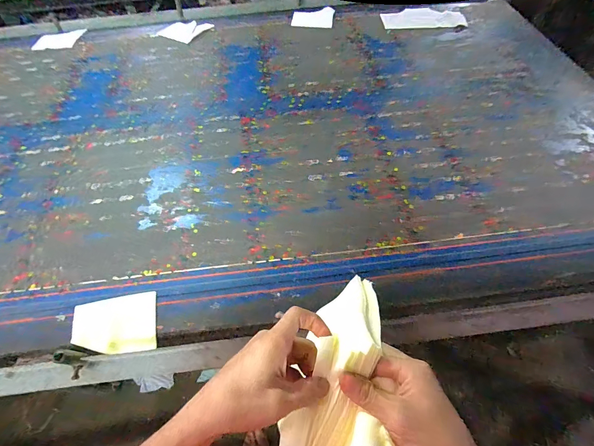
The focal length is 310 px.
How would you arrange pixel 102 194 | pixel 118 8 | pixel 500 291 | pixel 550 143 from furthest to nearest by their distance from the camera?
pixel 118 8, pixel 550 143, pixel 102 194, pixel 500 291

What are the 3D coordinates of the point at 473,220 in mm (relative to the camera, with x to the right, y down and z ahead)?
(383, -5, 684)

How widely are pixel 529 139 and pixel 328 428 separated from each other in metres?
0.903

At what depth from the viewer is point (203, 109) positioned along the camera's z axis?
91.0 centimetres

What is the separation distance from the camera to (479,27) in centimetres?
116.0

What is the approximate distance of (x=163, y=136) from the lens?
2.748 ft

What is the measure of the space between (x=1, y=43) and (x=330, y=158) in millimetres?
1470

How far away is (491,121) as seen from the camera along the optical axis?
2.862 ft

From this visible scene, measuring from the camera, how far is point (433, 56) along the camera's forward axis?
41.82 inches

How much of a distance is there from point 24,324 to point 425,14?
1594 mm

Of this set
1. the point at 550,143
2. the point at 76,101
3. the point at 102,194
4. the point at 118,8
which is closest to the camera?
the point at 102,194

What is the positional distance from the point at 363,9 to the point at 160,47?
2.681 ft

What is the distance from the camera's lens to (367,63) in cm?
105.1

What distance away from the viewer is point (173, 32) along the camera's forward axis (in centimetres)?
120.0

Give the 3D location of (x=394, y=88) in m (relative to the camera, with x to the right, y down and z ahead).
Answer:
(0.300, -0.417, 0.959)

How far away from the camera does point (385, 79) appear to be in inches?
39.10

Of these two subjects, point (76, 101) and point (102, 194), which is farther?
point (76, 101)

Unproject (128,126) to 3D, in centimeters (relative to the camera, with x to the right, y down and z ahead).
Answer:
(-49.4, -28.2, 86.9)

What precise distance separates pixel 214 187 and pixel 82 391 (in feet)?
1.532

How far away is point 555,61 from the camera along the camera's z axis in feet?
3.446

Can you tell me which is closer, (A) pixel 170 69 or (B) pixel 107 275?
(B) pixel 107 275

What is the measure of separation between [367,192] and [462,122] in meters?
0.380

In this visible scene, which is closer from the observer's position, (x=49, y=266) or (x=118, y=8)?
(x=49, y=266)
